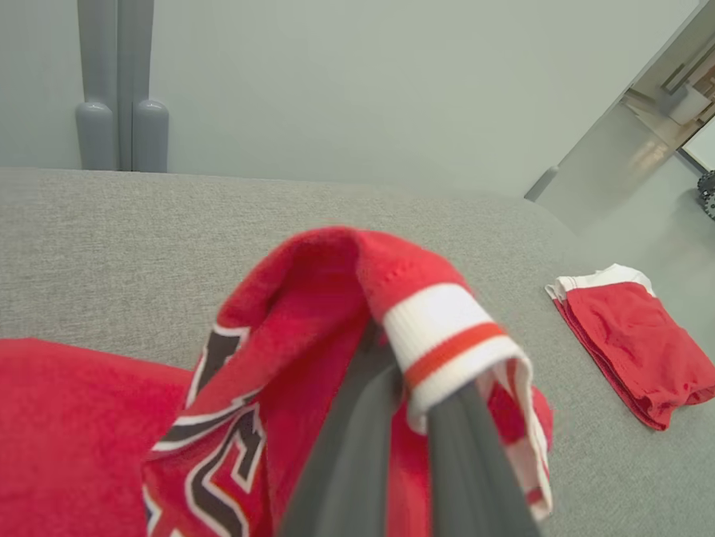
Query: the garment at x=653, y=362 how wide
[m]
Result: The breadth of the garment at x=653, y=362 is about 0.140 m.
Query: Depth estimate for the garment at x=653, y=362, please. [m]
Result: From where the picture was taken, the garment at x=653, y=362 is about 0.358 m away.
